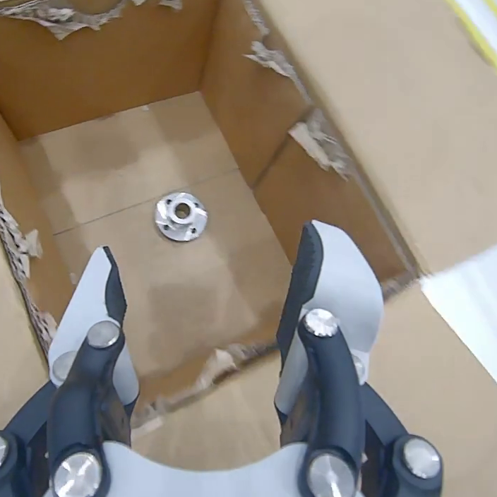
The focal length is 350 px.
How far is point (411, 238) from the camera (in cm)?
23.3
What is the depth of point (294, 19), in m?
0.270
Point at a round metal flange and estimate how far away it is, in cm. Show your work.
Pixel: (180, 214)
Edge pixels: (154, 216), (207, 216)
Size in pixels = 207 - 154 = 53 px
Physical size ≈ 5.6 cm
Distance from the camera = focal length × physical size / size in pixels = 350 × 5.6 / 53 = 37.0 cm
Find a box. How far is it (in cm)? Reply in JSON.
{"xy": [95, 64], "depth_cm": 31.8}
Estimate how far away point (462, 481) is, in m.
0.174
